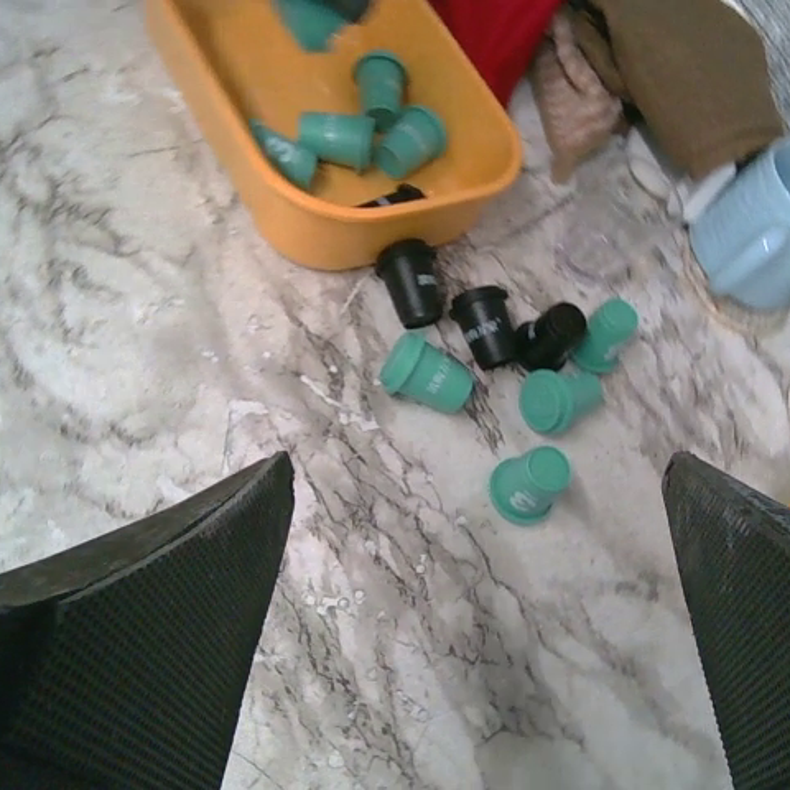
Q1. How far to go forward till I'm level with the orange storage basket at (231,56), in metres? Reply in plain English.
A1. The approach-axis offset between the TCP and the orange storage basket at (231,56) is 0.35 metres.

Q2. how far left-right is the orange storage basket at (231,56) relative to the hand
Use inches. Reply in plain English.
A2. In the left-right direction, the orange storage basket at (231,56) is displaced from the claw by 6 inches to the left.

